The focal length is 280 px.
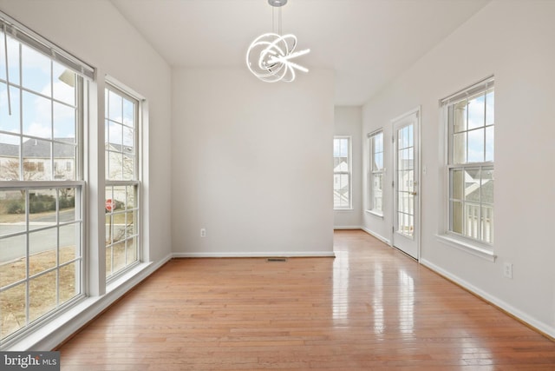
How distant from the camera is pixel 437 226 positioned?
349 cm

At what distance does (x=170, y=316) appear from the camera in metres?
2.37

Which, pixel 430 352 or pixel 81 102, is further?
pixel 81 102

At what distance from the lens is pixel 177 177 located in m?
4.15

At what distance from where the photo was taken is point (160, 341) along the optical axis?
6.59 ft

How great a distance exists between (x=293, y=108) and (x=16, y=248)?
11.2 feet

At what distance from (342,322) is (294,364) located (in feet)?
2.14

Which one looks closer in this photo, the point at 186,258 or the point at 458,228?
the point at 458,228

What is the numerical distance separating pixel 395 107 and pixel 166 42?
3576 millimetres

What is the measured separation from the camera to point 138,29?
311 centimetres

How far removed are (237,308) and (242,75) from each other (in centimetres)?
318

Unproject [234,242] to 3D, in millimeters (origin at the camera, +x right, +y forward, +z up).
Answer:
(-645, 4188, -860)

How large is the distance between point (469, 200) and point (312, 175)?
6.44 feet

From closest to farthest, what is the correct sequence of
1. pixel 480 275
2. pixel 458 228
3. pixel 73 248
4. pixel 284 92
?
pixel 73 248, pixel 480 275, pixel 458 228, pixel 284 92

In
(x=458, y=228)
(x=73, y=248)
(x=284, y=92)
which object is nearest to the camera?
(x=73, y=248)

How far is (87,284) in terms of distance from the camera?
7.91ft

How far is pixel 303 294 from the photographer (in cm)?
282

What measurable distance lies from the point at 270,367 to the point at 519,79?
2.96 metres

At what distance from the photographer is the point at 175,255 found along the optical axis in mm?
4184

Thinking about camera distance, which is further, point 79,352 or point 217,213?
point 217,213

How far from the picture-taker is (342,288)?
9.82ft

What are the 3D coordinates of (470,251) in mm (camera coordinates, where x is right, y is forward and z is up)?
(2003, 2895, -684)

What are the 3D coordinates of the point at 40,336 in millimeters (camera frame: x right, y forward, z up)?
(-1532, 1801, -975)
